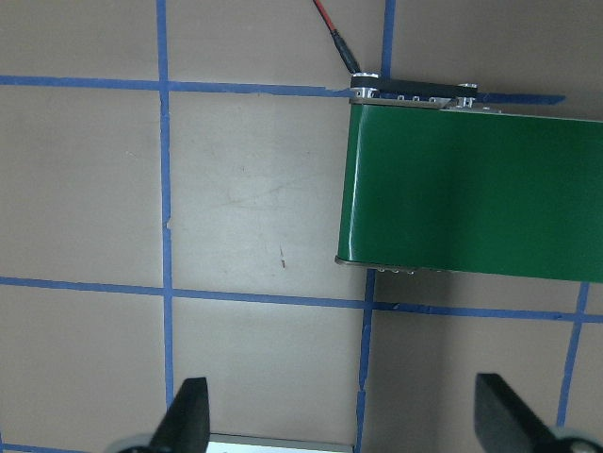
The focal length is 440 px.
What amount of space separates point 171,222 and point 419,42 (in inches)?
13.15

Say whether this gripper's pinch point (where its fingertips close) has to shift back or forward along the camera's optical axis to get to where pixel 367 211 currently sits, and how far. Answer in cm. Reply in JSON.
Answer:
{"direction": "forward", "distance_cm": 25.6}

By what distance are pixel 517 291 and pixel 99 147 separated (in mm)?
502

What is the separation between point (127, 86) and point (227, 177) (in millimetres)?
146

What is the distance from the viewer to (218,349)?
53.8 cm

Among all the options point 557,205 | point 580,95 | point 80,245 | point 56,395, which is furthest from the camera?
point 56,395

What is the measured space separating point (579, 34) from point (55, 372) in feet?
2.36

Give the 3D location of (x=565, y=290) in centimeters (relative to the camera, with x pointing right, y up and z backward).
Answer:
(29.6, -7.0, -49.3)

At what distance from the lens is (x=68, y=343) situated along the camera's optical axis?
549 mm

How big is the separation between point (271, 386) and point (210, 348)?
8.9 cm

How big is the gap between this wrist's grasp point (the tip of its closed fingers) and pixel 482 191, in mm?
306

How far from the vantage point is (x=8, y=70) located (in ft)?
1.58

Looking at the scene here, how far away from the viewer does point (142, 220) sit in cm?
50.9

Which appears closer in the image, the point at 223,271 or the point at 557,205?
the point at 557,205

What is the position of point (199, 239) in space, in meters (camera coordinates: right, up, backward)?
(-0.122, -0.013, -0.510)

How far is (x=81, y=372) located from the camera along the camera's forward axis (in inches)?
21.91

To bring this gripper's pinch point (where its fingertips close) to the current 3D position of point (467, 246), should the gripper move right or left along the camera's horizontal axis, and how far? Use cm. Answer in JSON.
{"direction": "right", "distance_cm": 14.3}

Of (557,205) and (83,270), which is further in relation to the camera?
(83,270)

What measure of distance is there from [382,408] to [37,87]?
1.802ft

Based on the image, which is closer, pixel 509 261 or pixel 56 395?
pixel 509 261

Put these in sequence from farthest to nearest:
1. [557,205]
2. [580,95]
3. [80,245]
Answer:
[80,245], [580,95], [557,205]

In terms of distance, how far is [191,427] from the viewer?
12.5 centimetres

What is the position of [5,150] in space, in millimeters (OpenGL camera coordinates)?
(-345, 90, -503)

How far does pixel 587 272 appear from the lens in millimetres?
414

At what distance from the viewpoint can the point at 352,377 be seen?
1.752 feet

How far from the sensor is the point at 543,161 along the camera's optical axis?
40.0 centimetres

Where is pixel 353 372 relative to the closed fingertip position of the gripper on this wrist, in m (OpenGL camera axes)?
(0.048, -0.118, -0.372)
